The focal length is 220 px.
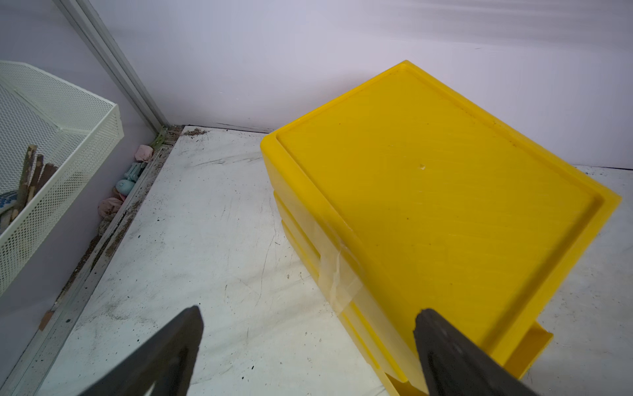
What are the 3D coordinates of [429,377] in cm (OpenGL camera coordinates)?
(4.5, -6.5, -8.4)

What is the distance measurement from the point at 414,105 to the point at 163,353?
23.5 centimetres

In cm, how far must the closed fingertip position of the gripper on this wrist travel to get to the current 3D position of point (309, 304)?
25.9

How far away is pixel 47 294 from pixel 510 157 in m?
0.652

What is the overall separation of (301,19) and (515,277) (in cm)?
36.7

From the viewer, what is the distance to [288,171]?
17.4 centimetres

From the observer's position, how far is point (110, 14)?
361 mm

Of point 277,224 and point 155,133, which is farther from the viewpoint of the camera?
point 155,133

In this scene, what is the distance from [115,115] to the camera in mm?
279

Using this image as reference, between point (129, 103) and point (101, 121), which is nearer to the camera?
point (101, 121)

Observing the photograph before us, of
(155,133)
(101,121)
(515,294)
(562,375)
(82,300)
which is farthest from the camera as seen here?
(155,133)

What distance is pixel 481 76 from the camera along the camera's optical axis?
0.342 m

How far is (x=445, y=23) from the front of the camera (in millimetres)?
297

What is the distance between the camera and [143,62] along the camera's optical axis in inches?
16.72

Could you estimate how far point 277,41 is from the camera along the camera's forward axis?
0.353 m

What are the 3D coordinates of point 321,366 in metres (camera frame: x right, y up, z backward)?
(0.014, -0.213, -0.295)

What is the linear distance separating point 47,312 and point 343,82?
609mm

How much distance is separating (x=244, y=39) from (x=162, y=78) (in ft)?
0.688

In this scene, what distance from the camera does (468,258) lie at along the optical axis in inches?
5.55

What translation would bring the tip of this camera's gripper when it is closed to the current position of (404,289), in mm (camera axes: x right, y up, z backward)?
(55, -2, -37)

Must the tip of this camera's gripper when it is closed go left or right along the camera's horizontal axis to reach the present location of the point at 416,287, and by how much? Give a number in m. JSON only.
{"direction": "right", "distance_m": 0.063}

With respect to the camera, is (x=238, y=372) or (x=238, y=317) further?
(x=238, y=317)

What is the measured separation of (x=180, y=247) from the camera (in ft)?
1.240

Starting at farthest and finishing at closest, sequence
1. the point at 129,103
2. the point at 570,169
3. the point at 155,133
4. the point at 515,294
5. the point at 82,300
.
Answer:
the point at 155,133 > the point at 129,103 > the point at 82,300 > the point at 570,169 > the point at 515,294

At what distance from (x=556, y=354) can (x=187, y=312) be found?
464 mm

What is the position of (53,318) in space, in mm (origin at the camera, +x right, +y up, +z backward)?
(-401, -181, -346)

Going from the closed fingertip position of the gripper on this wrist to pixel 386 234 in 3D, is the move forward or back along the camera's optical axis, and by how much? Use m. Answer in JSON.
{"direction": "forward", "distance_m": 0.054}
